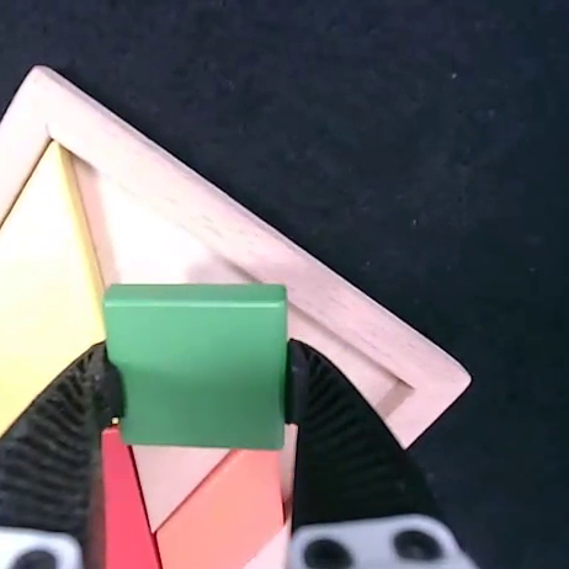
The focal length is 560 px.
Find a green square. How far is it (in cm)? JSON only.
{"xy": [195, 362], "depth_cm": 11.8}
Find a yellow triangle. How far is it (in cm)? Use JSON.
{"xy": [9, 346], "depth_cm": 13.9}
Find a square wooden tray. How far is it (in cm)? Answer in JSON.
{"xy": [328, 287], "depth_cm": 13.7}
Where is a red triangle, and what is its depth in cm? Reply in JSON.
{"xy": [125, 524], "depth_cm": 16.2}
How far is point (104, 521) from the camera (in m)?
0.092
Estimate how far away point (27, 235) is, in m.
0.129
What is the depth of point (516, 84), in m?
0.122
